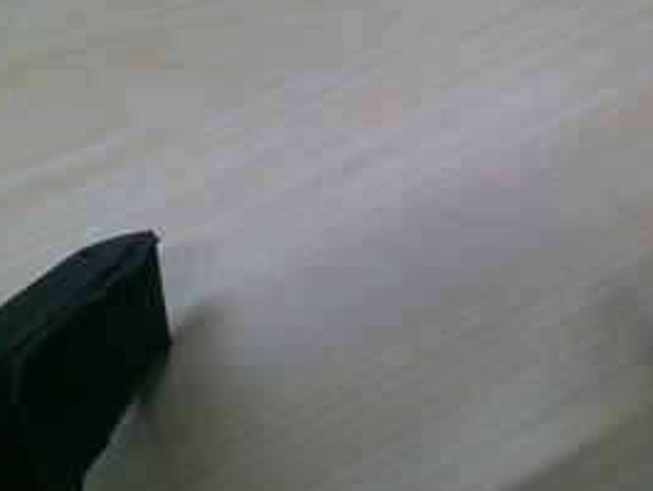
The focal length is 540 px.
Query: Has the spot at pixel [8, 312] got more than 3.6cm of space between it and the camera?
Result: yep
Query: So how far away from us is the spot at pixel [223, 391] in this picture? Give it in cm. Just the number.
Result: 9.7
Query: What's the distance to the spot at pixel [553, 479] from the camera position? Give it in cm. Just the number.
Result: 8.6
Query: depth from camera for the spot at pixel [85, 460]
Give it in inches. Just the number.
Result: 2.8
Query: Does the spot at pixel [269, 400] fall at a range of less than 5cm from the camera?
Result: nope
